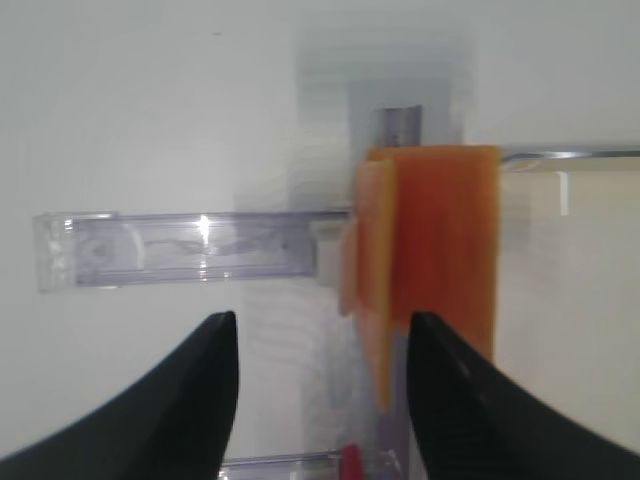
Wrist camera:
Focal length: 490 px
Of the spot at pixel [508, 379] and the spot at pixel [561, 140], which is a longer way from the camera?
Answer:
The spot at pixel [561, 140].
Along the viewing direction, how far away is the spot at pixel [460, 464]?
Answer:
About 3.3 in.
Looking at this photo, what's the depth of the spot at pixel [241, 107]?
Answer:
About 9.6 in.
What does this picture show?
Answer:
Two dark gripper fingers point towards flat orange pieces, one of them standing on edge, among clear plastic parts on a white surface.
Depth check: which is nearer the camera, the spot at pixel [609, 120] or the point near [440, 251]?
Answer:
The point near [440, 251].
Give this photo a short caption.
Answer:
Gripper near orange pieces and clear plastic
